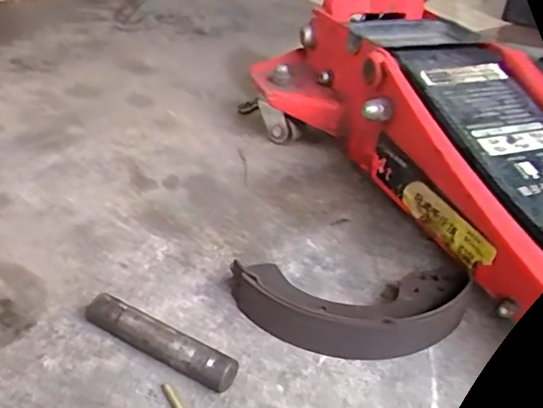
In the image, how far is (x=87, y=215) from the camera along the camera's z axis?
55.9 cm

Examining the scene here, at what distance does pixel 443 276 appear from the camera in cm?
48.3

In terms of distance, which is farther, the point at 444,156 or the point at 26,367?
the point at 444,156

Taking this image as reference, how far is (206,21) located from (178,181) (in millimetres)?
556

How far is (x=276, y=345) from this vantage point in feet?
1.44

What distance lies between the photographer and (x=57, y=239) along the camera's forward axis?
1.710 ft

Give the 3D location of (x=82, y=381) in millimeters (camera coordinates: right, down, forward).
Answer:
(-135, 127, 399)

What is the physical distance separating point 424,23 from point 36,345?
55.0cm

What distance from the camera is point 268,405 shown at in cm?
39.4

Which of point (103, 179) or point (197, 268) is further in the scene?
point (103, 179)

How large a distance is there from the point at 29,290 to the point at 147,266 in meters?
0.10

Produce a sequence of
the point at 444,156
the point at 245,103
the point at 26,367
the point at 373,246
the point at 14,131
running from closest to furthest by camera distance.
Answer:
the point at 26,367, the point at 444,156, the point at 373,246, the point at 14,131, the point at 245,103

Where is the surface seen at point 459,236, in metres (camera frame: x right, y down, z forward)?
(0.173, 0.030, 0.512)

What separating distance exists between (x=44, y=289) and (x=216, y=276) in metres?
0.14

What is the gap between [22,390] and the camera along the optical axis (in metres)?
0.39

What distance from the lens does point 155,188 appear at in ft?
2.01

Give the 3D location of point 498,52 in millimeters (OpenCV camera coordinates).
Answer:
(248, -165, 609)

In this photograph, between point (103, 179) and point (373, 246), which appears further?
point (103, 179)

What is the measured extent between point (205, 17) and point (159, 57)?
0.697 ft

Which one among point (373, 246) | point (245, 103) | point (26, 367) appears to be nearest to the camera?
point (26, 367)

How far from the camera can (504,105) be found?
21.91 inches

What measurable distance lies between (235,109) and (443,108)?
0.34m

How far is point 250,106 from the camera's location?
780 mm
